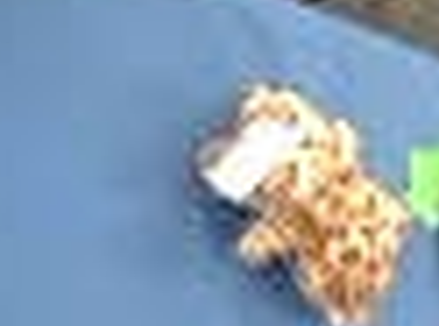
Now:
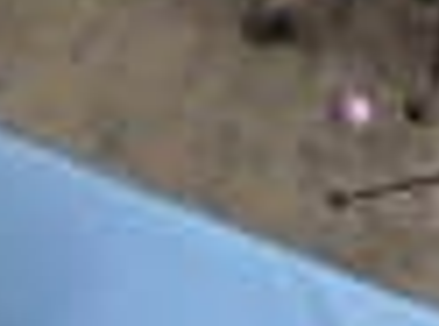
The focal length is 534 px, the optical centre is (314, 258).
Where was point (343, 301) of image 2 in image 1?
[274, 13]
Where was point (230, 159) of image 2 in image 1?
out of view
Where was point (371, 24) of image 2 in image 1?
out of view
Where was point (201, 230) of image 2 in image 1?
out of view
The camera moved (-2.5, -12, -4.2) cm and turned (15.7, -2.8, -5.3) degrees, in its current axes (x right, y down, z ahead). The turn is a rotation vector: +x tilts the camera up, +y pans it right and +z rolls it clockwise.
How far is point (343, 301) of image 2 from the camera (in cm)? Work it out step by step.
In image 1: (274, 13)
Lens distortion: too large to triangulate
Depth by eye ≈ 48.1 cm
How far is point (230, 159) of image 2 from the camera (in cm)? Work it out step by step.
In image 1: out of view, so can't triangulate
Depth by eye ≈ 134.1 cm
